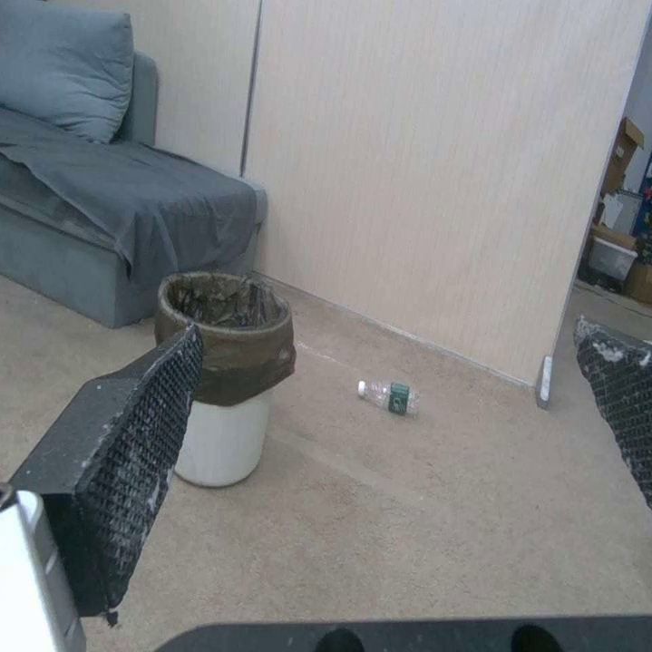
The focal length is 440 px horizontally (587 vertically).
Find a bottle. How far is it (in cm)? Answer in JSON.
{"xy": [394, 396], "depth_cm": 124.8}
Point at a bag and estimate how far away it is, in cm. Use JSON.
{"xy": [234, 296], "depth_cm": 98.3}
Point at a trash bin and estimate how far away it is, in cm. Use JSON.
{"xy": [255, 363], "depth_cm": 81.3}
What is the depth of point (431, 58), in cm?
156.5
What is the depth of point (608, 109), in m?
1.430
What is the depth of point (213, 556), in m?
0.724
